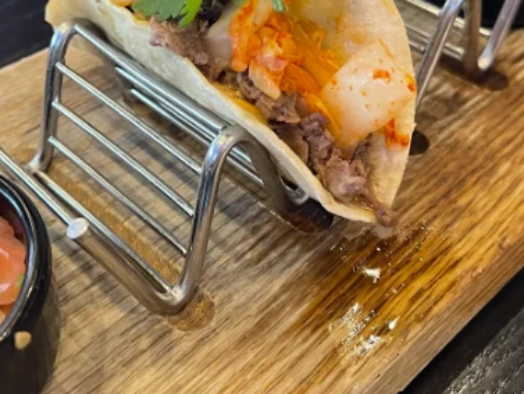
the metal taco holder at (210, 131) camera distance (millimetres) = 345
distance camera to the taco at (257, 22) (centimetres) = 32.8
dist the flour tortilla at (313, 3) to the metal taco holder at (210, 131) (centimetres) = 5.0
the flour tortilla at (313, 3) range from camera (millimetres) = 351
